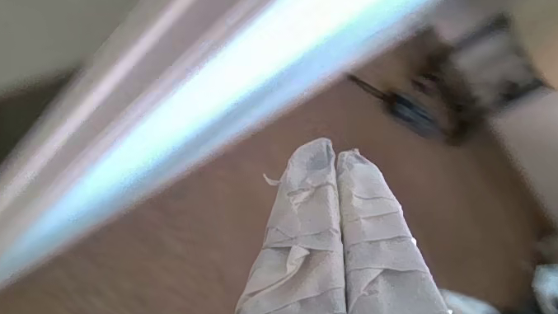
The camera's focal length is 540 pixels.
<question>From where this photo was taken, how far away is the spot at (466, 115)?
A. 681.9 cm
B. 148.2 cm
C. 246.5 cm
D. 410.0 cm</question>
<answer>C. 246.5 cm</answer>
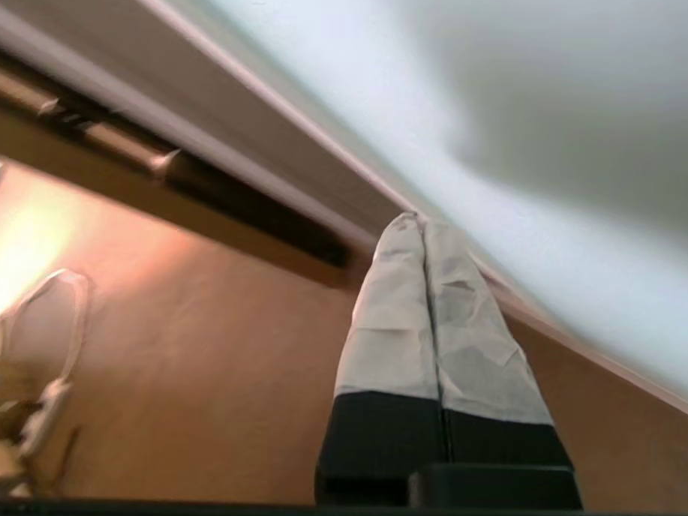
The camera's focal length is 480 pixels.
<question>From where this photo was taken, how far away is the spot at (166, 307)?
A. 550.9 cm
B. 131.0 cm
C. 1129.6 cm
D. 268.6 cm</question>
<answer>B. 131.0 cm</answer>
